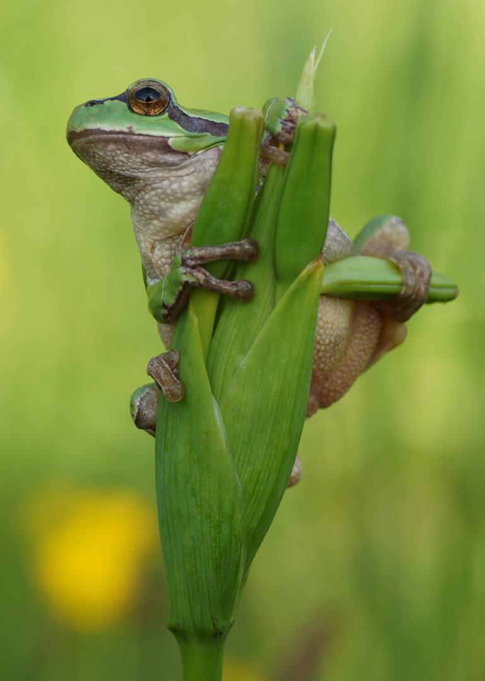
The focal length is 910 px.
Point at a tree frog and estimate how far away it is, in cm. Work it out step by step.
Location: (168, 212)
Opposite edges: (75, 109), (374, 359)
Apparent size = √((374 − 75)² + (359 − 109)²) = 390 px
Actual size ≈ 4.3 cm
Depth = focal length × actual size / apparent size = 910 × 4.3 / 390 = 10.0 cm
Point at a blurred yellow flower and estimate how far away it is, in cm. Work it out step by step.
Location: (91, 553)
Opposite edges: (86, 632), (93, 490)
Apparent size = √((93 − 86)² + (632 − 490)²) = 142 px
Actual size ≈ 2.5 cm
Depth = focal length × actual size / apparent size = 910 × 2.5 / 142 = 16.0 cm
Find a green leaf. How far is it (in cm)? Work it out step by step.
Location: (198, 500)
Opposite edges: (188, 306), (207, 639)
Apparent size = √((207 − 188)² + (639 − 306)²) = 334 px
Actual size ≈ 3.4 cm
Depth = focal length × actual size / apparent size = 910 × 3.4 / 334 = 9.3 cm
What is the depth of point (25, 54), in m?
0.167
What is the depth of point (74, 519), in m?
0.162
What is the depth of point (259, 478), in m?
0.091
